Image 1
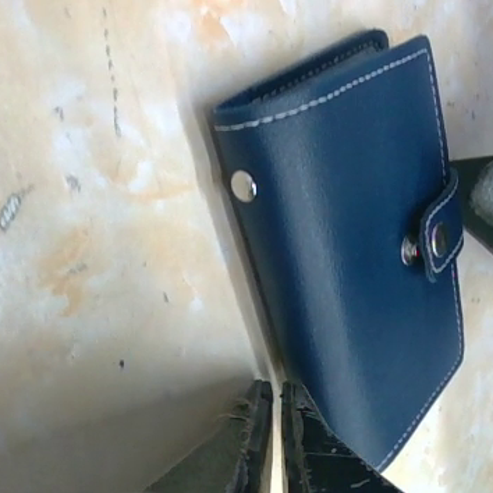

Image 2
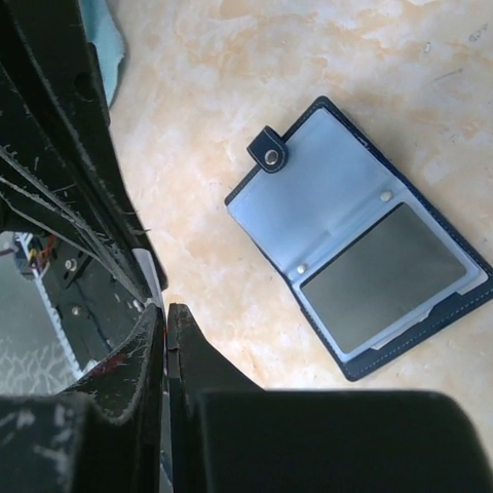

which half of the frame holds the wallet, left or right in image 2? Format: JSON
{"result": "right"}

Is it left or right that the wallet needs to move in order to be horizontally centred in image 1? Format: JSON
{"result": "left"}

